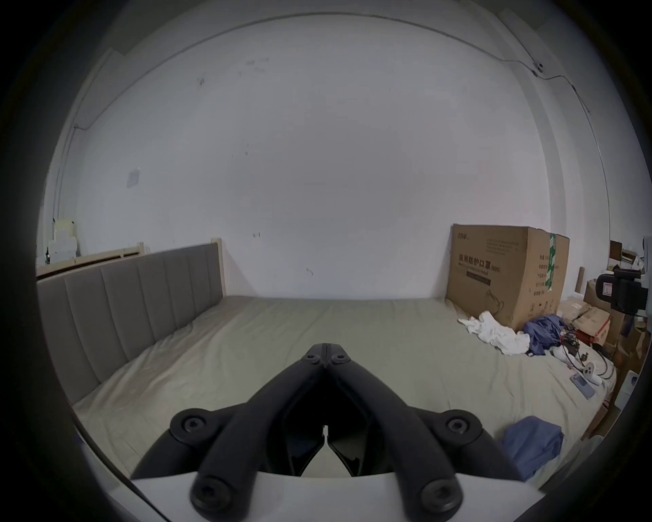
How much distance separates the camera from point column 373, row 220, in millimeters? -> 1097 millimeters
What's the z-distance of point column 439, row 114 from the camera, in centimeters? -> 93.2 centimeters
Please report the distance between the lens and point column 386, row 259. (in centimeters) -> 113.1 centimeters
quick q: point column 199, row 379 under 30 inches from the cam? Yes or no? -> yes
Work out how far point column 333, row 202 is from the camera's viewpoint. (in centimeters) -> 108.9 centimeters
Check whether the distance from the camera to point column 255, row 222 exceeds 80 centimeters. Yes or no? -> yes
